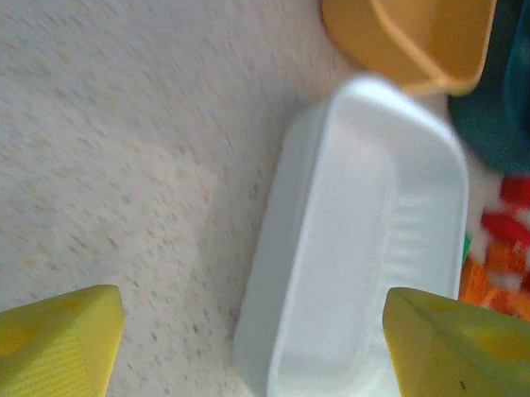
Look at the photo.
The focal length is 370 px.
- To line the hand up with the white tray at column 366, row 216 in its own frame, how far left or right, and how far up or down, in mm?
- right by 102 millimeters, down by 116 millimeters
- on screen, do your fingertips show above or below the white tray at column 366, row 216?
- below
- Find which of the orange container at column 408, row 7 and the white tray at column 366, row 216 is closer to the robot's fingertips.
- the white tray
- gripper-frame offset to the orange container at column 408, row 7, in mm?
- right by 159 millimeters, up by 51 millimeters, forward by 349 millimeters
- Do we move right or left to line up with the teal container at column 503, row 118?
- right
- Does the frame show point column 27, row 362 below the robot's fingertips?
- yes
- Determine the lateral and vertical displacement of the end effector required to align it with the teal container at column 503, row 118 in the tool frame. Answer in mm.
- right by 249 millimeters, down by 47 millimeters
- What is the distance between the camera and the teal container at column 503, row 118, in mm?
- 363 millimeters
